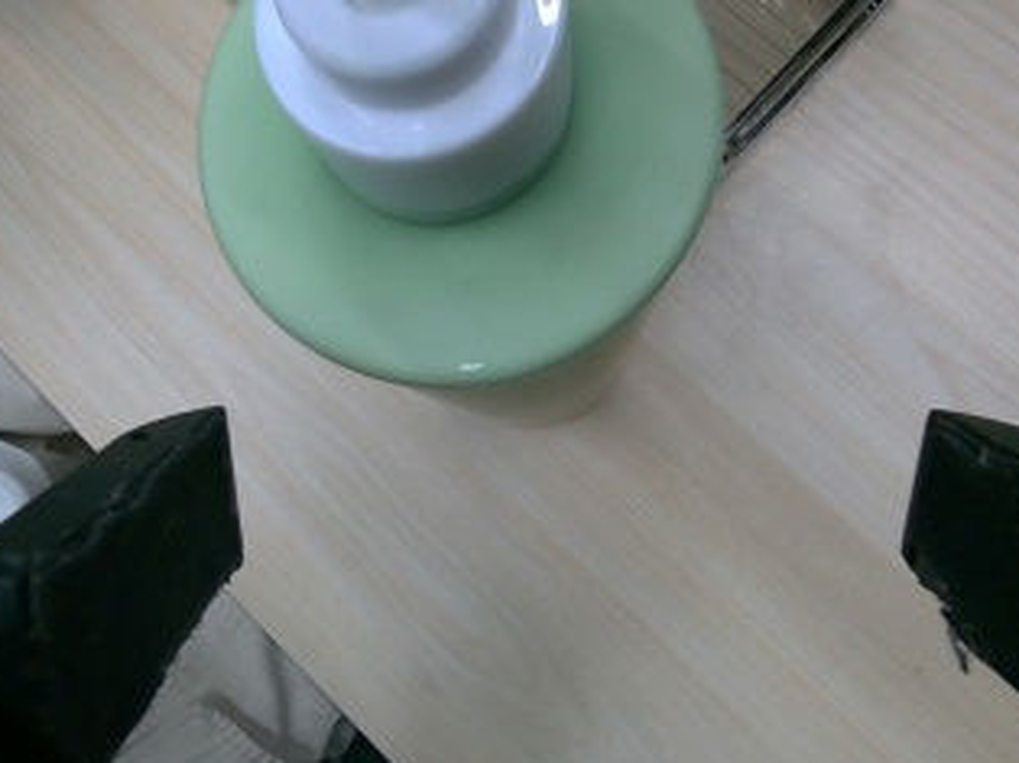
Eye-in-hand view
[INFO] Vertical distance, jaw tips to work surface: 16.7 centimetres
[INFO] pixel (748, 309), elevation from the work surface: 0.0 centimetres
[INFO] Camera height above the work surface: 28.0 centimetres
